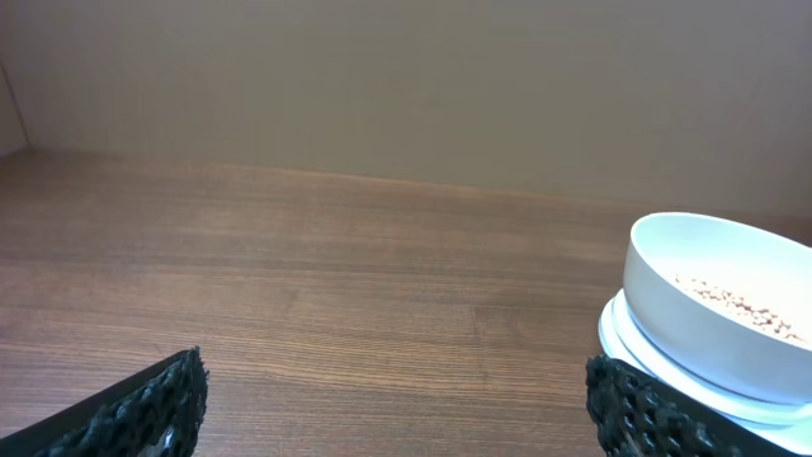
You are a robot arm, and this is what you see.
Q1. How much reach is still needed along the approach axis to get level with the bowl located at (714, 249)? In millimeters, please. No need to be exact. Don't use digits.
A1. two hundred forty-five millimetres

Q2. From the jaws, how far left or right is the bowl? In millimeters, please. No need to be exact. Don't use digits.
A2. two hundred seventy-one millimetres to the right

